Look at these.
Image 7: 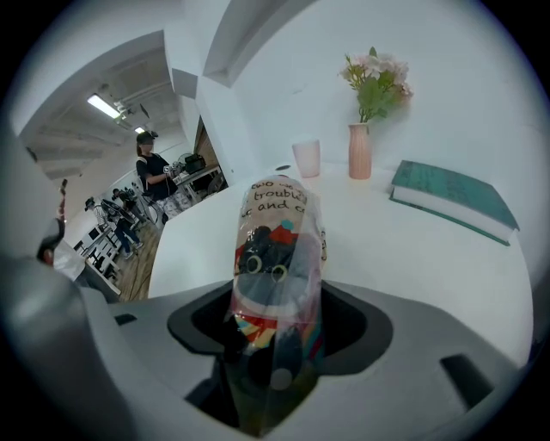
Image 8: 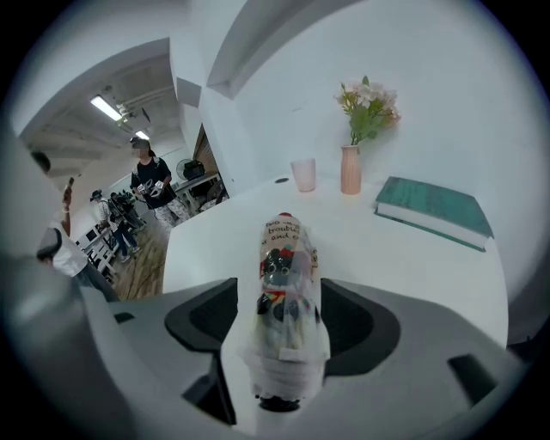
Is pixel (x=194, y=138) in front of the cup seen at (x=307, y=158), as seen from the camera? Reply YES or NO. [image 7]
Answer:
NO
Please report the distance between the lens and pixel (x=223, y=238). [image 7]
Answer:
~0.228 m
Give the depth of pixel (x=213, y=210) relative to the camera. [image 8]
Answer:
~0.482 m
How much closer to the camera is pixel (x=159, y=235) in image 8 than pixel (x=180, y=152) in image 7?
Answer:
1.648 m
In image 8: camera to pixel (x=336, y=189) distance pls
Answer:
~0.378 m
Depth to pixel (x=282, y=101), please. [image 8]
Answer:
~0.448 m
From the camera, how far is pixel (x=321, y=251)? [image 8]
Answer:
~0.204 m
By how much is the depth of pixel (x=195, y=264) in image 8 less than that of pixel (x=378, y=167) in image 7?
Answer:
0.061 m
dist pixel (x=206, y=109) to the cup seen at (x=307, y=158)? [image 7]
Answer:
~0.866 m
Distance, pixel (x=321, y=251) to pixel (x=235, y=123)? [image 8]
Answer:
~1.001 m
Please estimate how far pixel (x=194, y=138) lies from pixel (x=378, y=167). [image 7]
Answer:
~3.083 m
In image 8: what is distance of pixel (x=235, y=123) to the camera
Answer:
~0.785 m
